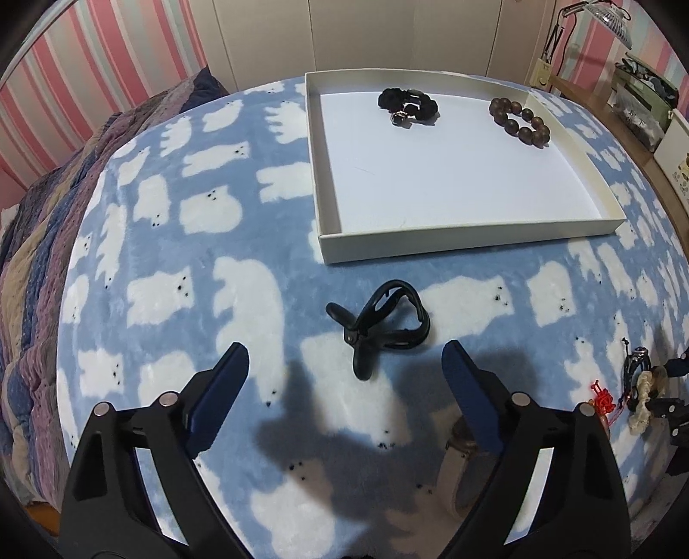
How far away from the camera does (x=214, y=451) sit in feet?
0.405

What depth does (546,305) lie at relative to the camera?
6.29 inches

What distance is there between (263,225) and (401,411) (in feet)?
0.516

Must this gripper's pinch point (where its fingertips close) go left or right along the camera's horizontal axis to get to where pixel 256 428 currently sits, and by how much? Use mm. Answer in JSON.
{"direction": "left", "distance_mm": 51}

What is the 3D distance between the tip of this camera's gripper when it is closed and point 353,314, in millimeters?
32

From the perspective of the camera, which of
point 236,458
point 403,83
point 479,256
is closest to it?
point 236,458

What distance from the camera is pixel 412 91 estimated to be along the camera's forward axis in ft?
0.800

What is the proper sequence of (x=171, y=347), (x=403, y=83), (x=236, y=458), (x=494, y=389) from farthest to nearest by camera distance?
(x=403, y=83)
(x=171, y=347)
(x=236, y=458)
(x=494, y=389)

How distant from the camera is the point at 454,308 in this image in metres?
0.162

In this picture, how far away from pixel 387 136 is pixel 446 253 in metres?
0.134

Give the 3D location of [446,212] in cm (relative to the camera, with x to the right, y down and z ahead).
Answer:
(8.0, -4.9, 19.4)

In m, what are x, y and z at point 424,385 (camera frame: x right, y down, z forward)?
(0.048, 0.066, 0.143)

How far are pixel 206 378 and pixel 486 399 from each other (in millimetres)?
96

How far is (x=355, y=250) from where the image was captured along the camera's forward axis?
0.161 meters

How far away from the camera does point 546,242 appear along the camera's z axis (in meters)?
0.182

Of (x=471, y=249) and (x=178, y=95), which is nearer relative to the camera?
(x=471, y=249)

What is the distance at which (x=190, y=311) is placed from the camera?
0.530ft

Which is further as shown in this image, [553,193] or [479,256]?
[553,193]

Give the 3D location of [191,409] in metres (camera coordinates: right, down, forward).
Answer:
(-0.048, 0.042, 0.066)

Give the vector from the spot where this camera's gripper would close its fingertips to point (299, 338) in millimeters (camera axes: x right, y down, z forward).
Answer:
(-27, 4, 25)

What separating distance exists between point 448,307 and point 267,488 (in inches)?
6.39

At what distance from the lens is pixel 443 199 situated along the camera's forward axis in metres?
0.199

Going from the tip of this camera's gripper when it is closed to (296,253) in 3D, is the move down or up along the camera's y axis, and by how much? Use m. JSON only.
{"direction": "up", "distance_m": 0.049}

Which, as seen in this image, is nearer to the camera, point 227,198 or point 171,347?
point 171,347

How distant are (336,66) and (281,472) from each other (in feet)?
3.802

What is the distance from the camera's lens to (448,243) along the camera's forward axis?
0.166 metres

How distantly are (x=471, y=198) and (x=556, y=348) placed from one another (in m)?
0.140
